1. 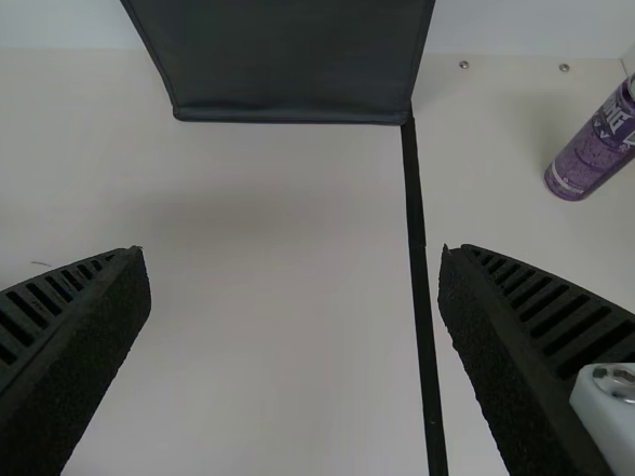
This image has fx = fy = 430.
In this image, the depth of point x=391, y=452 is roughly 39 cm.
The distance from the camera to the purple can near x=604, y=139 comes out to 40 cm.
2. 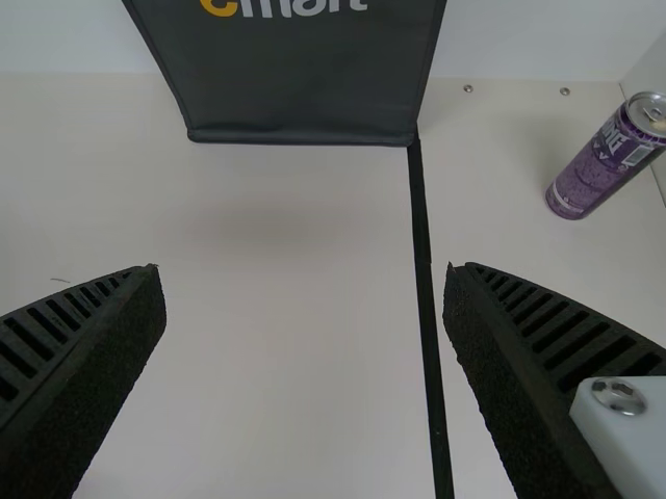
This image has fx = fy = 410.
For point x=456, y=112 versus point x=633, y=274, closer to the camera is point x=633, y=274.
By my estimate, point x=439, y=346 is 43 cm from the camera.
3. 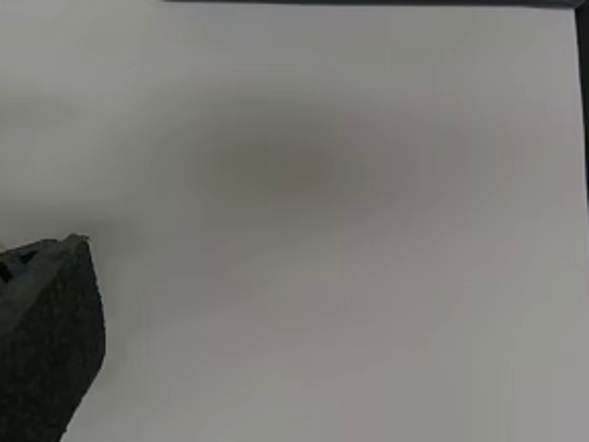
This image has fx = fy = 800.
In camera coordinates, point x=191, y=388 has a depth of 45 cm.
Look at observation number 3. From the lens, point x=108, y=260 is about 49 cm away.
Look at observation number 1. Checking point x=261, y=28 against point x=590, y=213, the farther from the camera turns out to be point x=590, y=213.
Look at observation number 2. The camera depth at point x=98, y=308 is 9 cm.
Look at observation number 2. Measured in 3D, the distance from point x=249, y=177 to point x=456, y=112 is 30 cm.
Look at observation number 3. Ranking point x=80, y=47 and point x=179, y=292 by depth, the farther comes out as point x=80, y=47.
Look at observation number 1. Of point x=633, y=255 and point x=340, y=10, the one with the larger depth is point x=633, y=255.
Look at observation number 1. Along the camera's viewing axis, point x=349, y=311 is 44 cm out.
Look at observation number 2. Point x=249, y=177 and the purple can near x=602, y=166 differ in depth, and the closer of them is the purple can near x=602, y=166.
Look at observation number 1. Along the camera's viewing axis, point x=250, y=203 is 49 cm out.
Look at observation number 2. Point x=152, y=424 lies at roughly 40 cm from the camera.
